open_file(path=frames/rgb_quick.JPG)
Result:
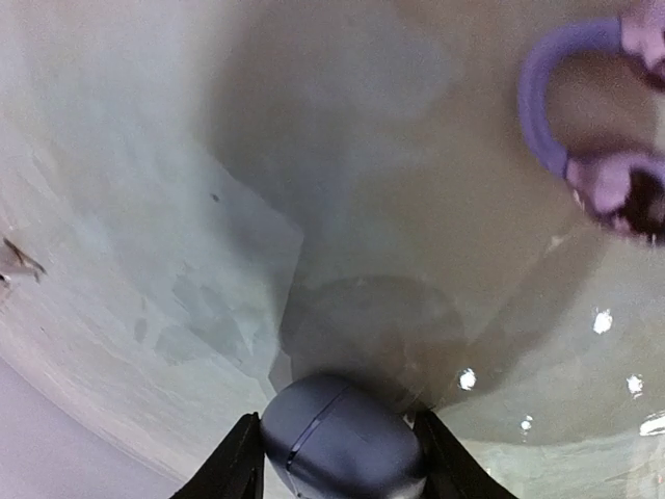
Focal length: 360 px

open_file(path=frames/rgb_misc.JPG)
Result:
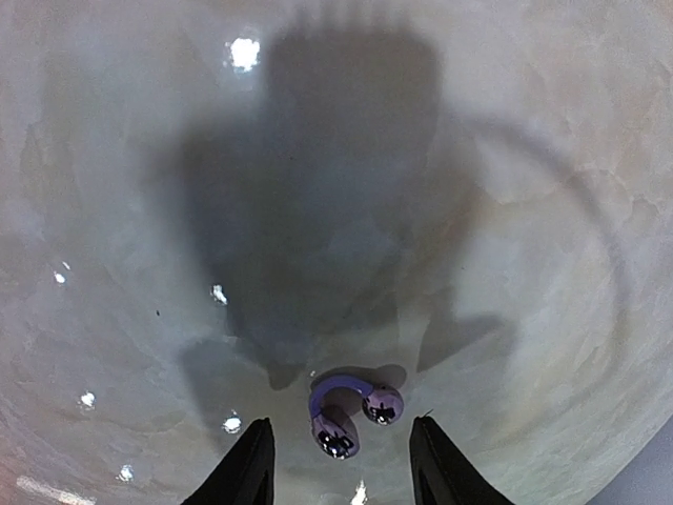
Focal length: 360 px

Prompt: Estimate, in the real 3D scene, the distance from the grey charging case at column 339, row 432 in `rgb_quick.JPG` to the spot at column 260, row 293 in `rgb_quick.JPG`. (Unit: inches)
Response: roughly 1.5 inches

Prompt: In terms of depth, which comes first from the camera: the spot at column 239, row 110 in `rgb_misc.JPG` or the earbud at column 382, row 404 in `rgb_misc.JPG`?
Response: the spot at column 239, row 110 in `rgb_misc.JPG`

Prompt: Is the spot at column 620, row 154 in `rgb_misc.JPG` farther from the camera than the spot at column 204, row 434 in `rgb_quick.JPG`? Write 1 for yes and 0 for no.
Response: 0

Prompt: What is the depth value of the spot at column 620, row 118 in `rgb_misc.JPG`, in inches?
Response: roughly 3.1 inches

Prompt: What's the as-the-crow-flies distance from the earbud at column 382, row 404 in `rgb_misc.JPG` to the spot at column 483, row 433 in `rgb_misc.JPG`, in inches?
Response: roughly 2.6 inches

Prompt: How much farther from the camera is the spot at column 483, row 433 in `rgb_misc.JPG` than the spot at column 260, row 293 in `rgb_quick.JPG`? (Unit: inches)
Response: 2.3 inches

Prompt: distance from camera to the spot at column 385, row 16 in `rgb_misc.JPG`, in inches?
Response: roughly 2.5 inches

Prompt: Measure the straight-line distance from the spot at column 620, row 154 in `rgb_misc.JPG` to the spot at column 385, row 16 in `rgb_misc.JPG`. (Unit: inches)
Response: roughly 3.2 inches

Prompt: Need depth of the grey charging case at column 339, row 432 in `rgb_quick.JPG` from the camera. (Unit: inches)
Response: roughly 2.9 inches

